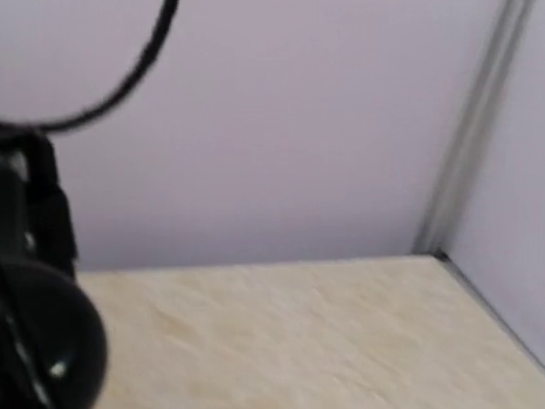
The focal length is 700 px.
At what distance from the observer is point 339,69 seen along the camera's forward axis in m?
0.79

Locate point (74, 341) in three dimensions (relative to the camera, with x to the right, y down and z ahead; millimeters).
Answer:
(-40, 27, 136)

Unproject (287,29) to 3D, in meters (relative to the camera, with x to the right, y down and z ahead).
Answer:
(0.016, -0.187, 0.739)

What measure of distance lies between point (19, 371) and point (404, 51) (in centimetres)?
74.0

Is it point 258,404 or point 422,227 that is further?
point 422,227

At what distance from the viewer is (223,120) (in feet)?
2.52

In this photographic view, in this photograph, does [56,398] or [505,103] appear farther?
[505,103]

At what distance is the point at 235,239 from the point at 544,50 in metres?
0.44

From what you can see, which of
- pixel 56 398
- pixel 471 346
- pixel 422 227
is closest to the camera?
pixel 56 398

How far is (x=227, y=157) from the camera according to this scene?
798 millimetres

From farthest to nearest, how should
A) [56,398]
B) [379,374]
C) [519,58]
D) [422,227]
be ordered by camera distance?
1. [422,227]
2. [519,58]
3. [379,374]
4. [56,398]

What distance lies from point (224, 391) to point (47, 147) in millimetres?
441

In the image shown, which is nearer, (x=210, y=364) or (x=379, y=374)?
(x=210, y=364)

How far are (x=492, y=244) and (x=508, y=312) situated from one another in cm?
9.1

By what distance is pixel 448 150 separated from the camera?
0.93m

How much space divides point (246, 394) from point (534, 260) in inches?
16.32

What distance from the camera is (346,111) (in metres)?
0.83

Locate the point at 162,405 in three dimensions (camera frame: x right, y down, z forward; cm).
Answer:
(-9.6, 17.5, 59.1)

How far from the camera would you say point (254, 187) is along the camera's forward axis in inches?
32.98

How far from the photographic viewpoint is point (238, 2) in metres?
0.70

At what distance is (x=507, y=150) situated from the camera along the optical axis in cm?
86.9

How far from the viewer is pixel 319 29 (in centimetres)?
75.4

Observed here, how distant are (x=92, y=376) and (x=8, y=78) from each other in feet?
1.89
